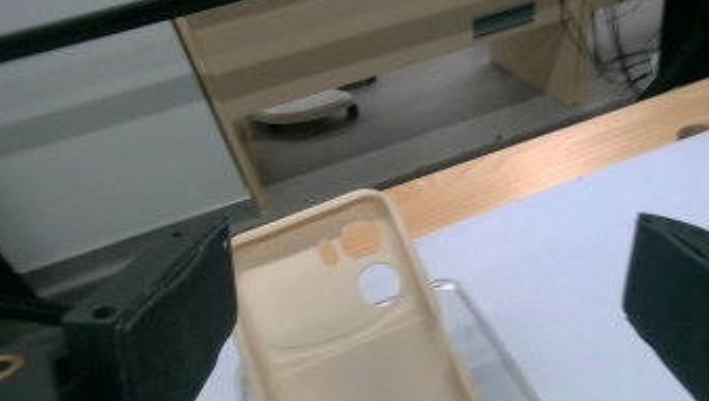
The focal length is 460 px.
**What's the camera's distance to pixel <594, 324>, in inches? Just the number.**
9.7

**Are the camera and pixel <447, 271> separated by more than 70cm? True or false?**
false

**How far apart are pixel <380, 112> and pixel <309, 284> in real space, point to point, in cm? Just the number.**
175.0

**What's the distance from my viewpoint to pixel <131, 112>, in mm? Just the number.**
1230

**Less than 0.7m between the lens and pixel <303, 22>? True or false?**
false

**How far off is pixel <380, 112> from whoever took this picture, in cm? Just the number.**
189.8

